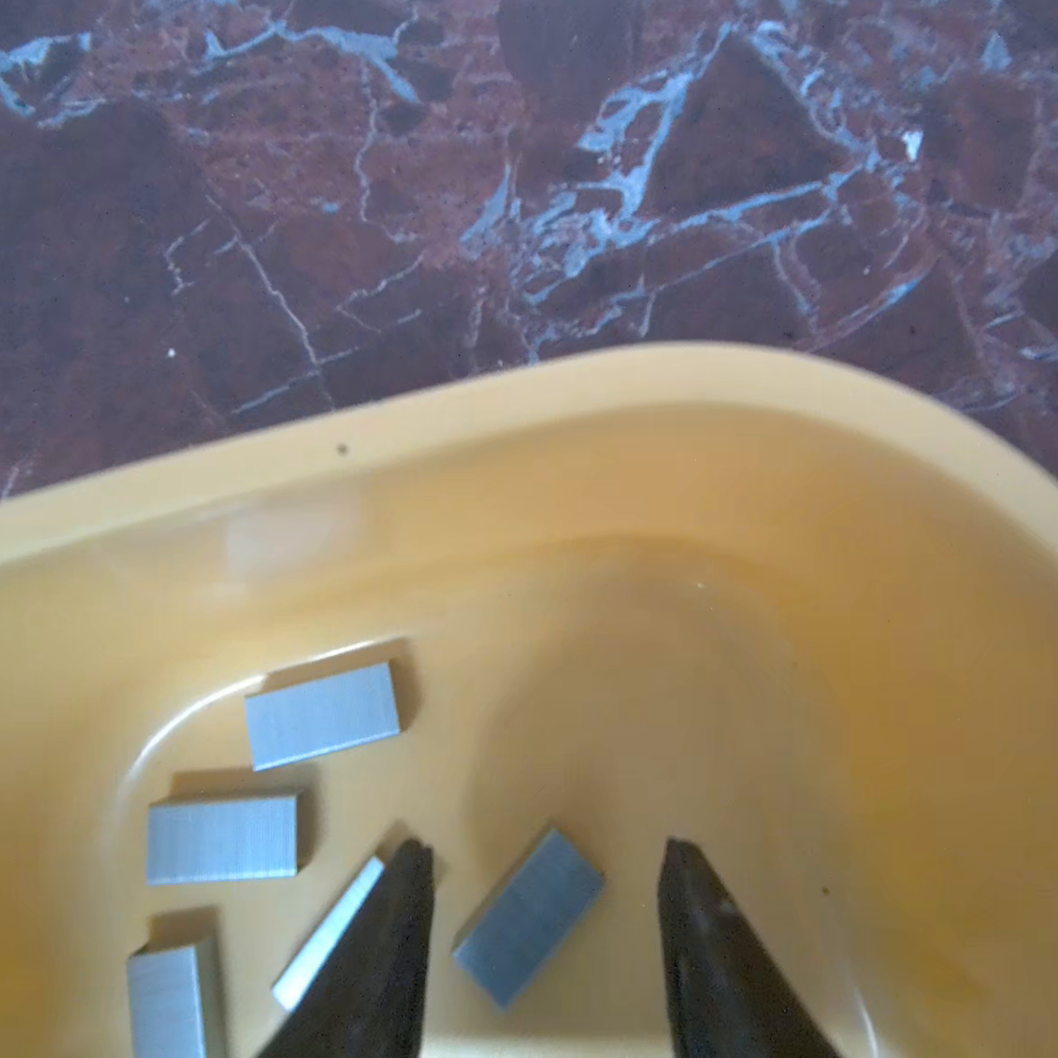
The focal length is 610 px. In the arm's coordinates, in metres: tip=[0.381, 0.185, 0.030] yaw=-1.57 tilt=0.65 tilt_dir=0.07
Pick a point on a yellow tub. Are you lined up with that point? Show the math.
Yellow tub: at (751, 617)
Going straight down, the gripper lands at: (537, 840)
Error right in the picture ≈ 0.040 m
Error up in the picture ≈ 0.036 m
Picture right, in the arm's axes = (cos(yaw), sin(yaw)) = (cos(-1.57), sin(-1.57)) = (0.001, -1.000)
Picture up, in the arm's axes = (-sin(yaw), cos(yaw)) = (1.000, 0.001)
Move = error right · picture right + error up · picture up = 0.040 · (0.001, -1.000) + 0.036 · (1.000, 0.001) = (0.036, -0.040) m
New position = tip + move = (0.381, 0.185) + (0.036, -0.040) = (0.417, 0.145) m
Length of the move = √(0.036² + (-0.040)²) = 0.054 m
Lined up (within 0.02 m)? 0.054 ≥ 0.02, so no
